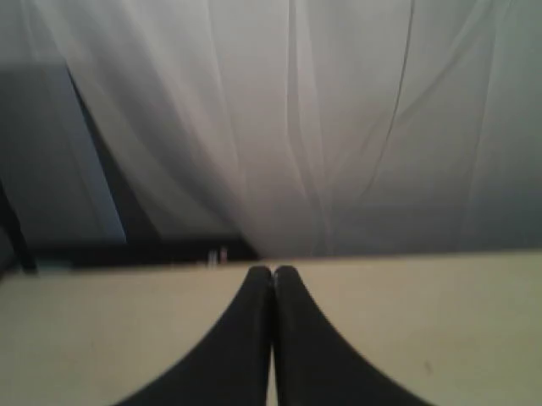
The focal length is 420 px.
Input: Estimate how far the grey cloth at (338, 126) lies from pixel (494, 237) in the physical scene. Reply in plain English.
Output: Around 14.6 in, point to point.
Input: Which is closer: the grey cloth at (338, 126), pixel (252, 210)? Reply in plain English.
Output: The grey cloth at (338, 126) is the nearer one.
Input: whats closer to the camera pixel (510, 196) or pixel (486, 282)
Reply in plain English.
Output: Should be pixel (486, 282).
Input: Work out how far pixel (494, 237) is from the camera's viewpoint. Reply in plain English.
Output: I'd estimate 30.7 in.
